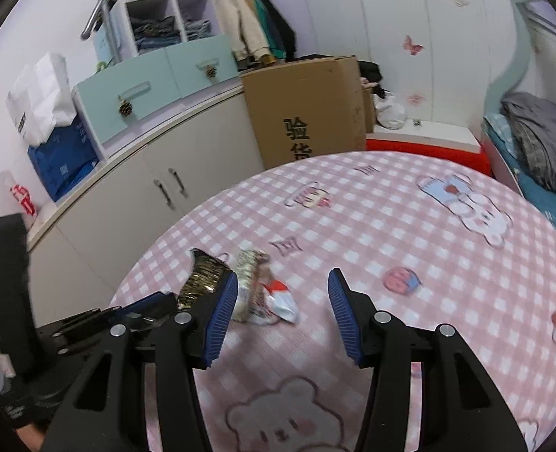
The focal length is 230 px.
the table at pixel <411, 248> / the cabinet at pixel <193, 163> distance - 77.6 centimeters
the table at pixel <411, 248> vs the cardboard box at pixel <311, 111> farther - The cardboard box
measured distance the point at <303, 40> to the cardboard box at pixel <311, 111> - 77.1 centimeters
